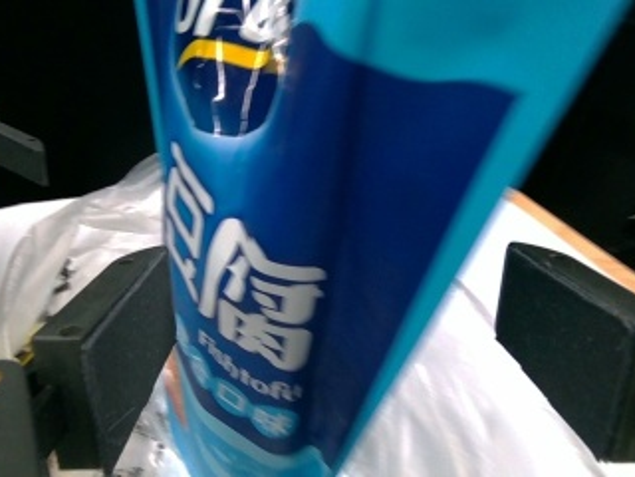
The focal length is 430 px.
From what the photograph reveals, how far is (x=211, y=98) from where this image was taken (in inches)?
4.24

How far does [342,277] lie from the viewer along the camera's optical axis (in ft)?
0.305

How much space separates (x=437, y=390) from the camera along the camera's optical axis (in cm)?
25.6

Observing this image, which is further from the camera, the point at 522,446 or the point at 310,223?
the point at 522,446

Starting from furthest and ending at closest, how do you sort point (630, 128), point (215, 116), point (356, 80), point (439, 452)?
point (630, 128) → point (439, 452) → point (215, 116) → point (356, 80)

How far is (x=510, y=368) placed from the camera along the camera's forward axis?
10.92 inches

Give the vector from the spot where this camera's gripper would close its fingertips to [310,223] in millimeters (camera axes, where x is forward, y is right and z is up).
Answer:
(-24, -5, 9)

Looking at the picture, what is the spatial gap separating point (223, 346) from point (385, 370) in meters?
0.050

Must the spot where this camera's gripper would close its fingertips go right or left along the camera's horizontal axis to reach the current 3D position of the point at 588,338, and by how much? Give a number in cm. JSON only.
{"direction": "right", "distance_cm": 4.1}

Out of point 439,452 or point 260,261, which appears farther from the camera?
point 439,452

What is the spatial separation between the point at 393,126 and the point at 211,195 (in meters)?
0.056

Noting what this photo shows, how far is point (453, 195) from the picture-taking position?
6.7 centimetres

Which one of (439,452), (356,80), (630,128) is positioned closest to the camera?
(356,80)

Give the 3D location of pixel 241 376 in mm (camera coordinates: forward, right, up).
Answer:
(121, -22, -39)

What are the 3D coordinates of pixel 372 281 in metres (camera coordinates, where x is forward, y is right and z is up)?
(0.086, 0.011, -0.008)

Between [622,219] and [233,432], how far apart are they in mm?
1690

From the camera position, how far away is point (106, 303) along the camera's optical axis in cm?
7.1

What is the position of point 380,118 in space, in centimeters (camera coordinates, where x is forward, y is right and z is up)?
(7.2, 1.0, 2.0)

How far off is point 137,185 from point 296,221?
0.599ft

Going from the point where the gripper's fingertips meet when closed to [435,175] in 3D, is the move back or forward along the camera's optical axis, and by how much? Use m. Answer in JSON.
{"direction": "back", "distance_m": 0.045}

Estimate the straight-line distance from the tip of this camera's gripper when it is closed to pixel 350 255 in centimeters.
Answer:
2.4

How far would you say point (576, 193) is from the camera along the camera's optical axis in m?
1.524

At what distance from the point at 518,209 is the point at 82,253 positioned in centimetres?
39.3

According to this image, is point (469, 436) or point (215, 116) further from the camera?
point (469, 436)

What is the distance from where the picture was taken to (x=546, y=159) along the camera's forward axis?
154.5cm

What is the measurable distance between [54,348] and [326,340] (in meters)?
0.061

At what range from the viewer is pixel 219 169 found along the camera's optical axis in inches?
4.16
